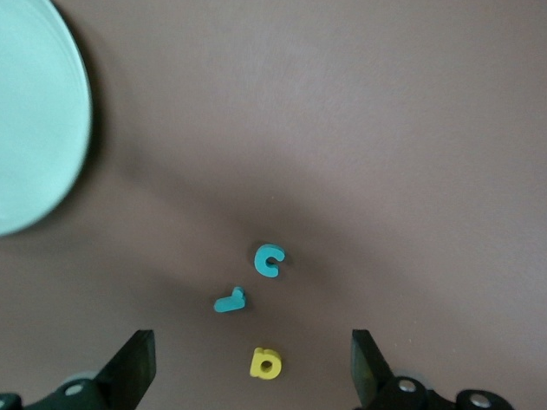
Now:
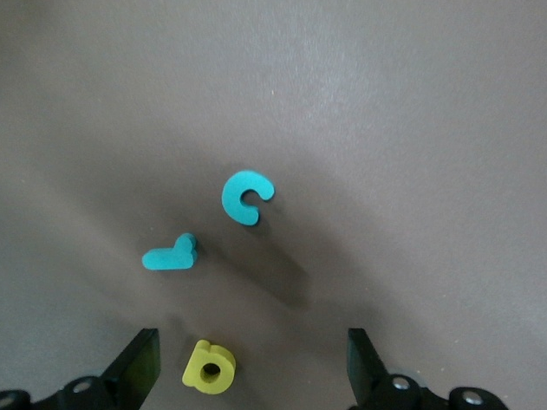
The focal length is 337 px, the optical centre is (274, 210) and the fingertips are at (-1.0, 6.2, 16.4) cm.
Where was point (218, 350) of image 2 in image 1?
[269, 352]
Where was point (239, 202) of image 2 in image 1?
[265, 264]
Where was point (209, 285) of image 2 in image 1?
[257, 315]
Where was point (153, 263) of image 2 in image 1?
[220, 307]
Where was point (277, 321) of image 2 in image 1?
[302, 329]
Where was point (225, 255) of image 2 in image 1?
[263, 296]
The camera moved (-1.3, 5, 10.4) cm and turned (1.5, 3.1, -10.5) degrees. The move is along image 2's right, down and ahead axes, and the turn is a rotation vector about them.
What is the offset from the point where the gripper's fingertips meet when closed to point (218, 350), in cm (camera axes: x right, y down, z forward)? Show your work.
Same point in image 1: (269, 352)
Lens distortion: small
Corrected for the turn = (269, 352) rotated by (-1.5, -3.1, 10.5) degrees = (224, 358)
Parallax in y = 358 - 350 = 8 px, too small to triangulate
Depth ≈ 17.5 cm
Right of the camera = (x - centre x) × depth / focal length = (218 - 274) × 17.5 / 337 = -2.9 cm
Down from the camera = (y - centre y) × depth / focal length = (350 - 210) × 17.5 / 337 = 7.3 cm
Offset = (right, down, depth) - fingertips = (-2.9, 7.3, 17.5) - (-1.0, 6.2, 16.4) = (-1.9, 1.1, 1.1) cm
Between the fingers? maybe
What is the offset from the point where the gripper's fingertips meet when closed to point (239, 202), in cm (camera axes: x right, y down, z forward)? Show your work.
Same point in image 1: (265, 264)
Lens distortion: small
Corrected for the turn = (265, 264) rotated by (-1.5, -3.1, 10.5) degrees = (236, 269)
Parallax in y = 269 - 202 = 67 px
Pixels from centre = 269 - 210 = 59 px
Depth = (focal length × move down - pixels from centre × move ahead) / parallax = (337 × 5 - 59 × 10.4) / 67 = (1685 - 613.6) / 67 = 1071.4 / 67 = 16.0 cm
Right of the camera = (x - centre x) × depth / focal length = (239 - 274) × 16.0 / 337 = -1.7 cm
Down from the camera = (y - centre y) × depth / focal length = (202 - 210) × 16.0 / 337 = -0.4 cm
Offset = (right, down, depth) - fingertips = (-1.7, -0.4, 16.0) - (-1.0, 6.2, 16.4) = (-0.7, -6.6, -0.4) cm
Between the fingers? no
